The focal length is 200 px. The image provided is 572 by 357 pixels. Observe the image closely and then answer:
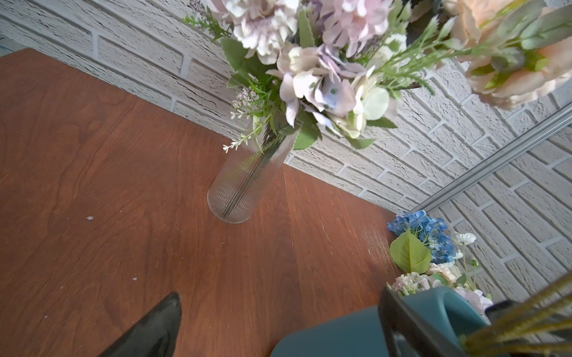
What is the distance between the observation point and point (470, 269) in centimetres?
63.3

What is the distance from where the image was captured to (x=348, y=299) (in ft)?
1.25

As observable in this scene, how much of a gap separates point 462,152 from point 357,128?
2.312 ft

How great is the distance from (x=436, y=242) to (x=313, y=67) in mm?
676

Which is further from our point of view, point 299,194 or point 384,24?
point 299,194

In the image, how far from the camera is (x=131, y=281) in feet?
0.74

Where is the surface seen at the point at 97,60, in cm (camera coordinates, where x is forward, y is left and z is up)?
(37.9, 34.9, 22.2)

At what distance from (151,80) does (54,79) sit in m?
0.14

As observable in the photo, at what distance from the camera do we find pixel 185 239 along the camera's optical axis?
287mm

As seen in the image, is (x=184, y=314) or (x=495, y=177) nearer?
(x=184, y=314)

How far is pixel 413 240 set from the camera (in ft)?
1.86

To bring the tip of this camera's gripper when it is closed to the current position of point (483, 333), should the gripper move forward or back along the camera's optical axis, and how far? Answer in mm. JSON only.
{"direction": "forward", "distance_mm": 31}

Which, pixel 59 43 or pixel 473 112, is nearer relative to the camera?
pixel 59 43

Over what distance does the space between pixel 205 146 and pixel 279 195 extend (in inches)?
7.39

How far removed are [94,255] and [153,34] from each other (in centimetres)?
36.1

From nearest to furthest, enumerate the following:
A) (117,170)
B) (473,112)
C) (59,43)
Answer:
1. (117,170)
2. (59,43)
3. (473,112)

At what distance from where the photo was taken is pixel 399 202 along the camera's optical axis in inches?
29.64

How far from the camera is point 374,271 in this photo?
0.48 m

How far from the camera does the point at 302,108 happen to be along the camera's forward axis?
16.3cm

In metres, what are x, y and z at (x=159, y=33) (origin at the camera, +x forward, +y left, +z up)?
(0.366, 0.223, 0.259)

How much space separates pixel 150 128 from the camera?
0.38 m

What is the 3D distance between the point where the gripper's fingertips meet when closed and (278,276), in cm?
25.4

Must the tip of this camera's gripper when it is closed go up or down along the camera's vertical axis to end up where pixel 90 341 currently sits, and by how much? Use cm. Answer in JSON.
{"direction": "down", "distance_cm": 8.5}

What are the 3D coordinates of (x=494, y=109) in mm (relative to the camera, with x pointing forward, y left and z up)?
(537, -572, 188)

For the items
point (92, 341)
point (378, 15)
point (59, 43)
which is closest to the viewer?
point (378, 15)

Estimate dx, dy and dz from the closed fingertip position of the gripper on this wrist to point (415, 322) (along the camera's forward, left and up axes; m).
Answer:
(-0.024, -0.048, 0.004)

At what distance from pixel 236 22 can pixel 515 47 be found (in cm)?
22.5
